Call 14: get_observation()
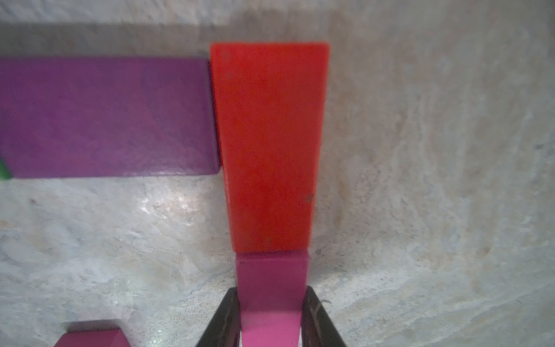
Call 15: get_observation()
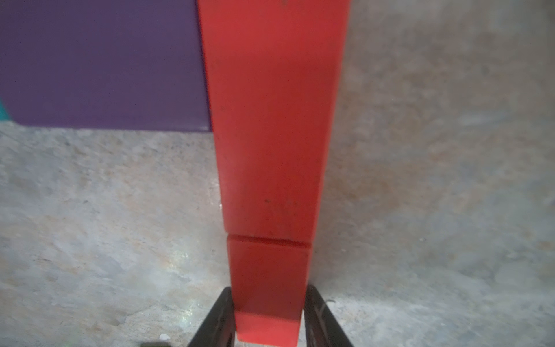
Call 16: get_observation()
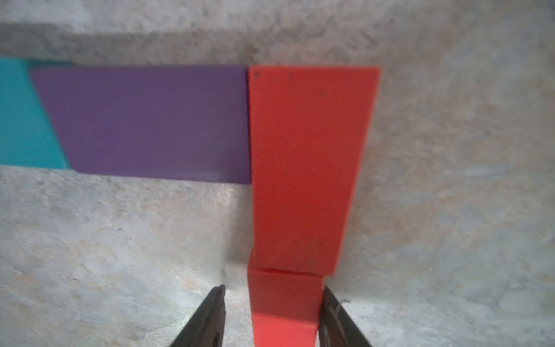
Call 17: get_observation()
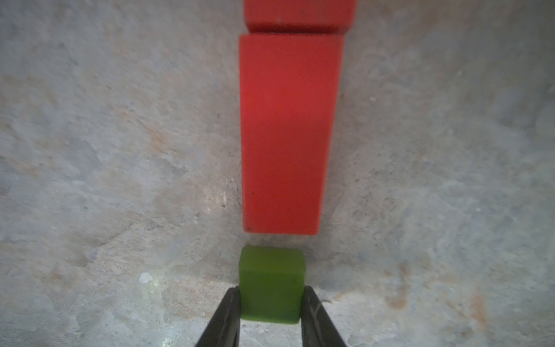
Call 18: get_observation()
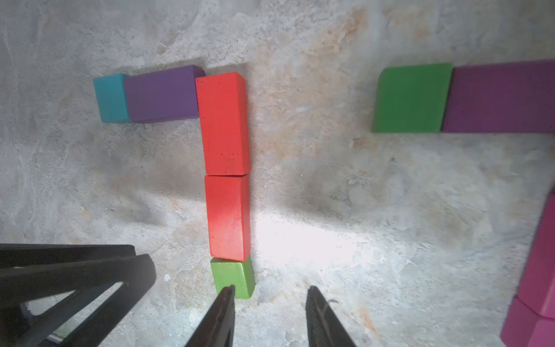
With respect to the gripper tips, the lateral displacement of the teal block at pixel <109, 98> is 12 centimetres to the left.
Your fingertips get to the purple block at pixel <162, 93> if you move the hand 8 centimetres to the left, 8 centimetres up and 8 centimetres forward.
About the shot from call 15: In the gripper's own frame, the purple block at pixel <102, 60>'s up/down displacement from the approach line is 9 centimetres up.
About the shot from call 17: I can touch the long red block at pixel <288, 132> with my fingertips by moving 1 centimetre to the right, 7 centimetres up and 0 centimetres back.
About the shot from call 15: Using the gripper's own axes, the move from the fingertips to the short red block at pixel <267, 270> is 0 centimetres to the left, 3 centimetres up and 1 centimetre back.
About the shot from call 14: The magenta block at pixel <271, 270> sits 3 centimetres from the gripper's fingertips.
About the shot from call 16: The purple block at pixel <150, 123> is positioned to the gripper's left.
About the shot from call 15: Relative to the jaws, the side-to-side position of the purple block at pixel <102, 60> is 4 centimetres to the left.
